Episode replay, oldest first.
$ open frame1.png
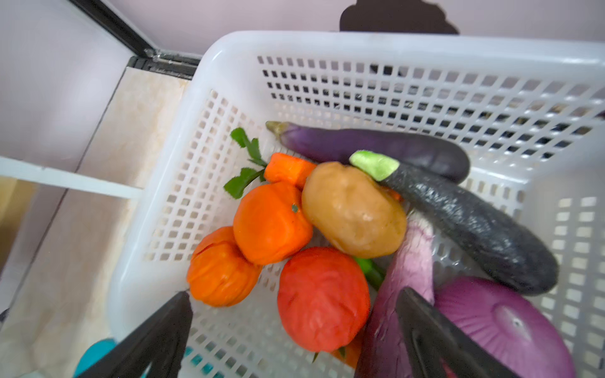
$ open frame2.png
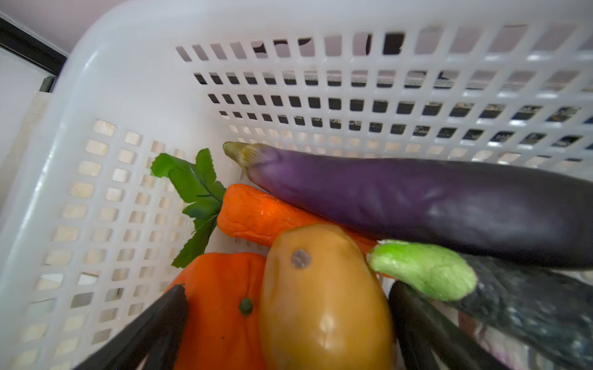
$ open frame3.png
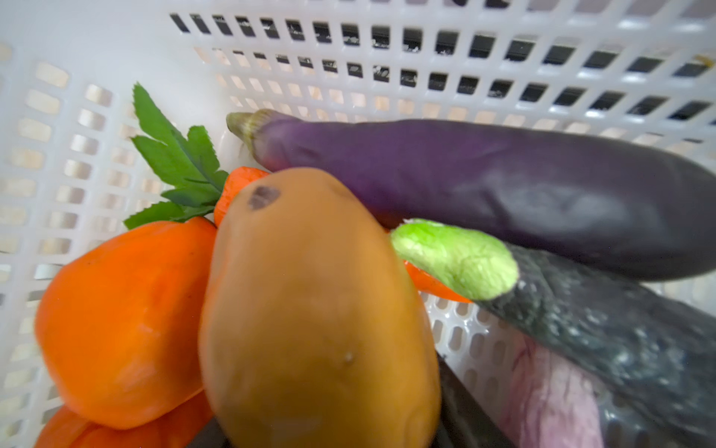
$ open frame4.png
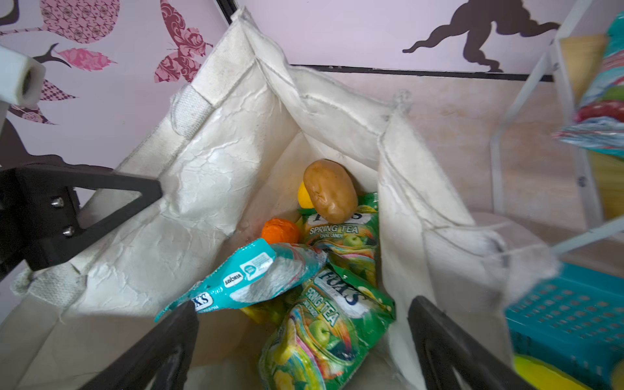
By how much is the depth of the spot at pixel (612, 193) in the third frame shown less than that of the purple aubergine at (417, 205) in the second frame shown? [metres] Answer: 0.021 m.
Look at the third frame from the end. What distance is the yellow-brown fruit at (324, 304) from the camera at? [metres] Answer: About 0.073 m.
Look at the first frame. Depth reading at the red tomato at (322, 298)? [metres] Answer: About 0.154 m.
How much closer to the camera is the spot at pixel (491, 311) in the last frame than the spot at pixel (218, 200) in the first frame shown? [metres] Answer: 0.147 m.
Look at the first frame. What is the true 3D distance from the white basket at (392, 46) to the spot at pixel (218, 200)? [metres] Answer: About 0.210 m.
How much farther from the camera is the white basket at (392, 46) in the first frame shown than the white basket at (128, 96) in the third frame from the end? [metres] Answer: 0.031 m.
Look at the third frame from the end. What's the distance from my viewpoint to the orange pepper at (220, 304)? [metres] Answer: About 0.091 m.
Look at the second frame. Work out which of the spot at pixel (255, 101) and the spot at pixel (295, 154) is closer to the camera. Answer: The spot at pixel (255, 101).
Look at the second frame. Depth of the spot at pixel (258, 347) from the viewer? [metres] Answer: About 0.085 m.
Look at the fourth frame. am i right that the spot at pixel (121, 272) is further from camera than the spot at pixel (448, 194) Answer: Yes.
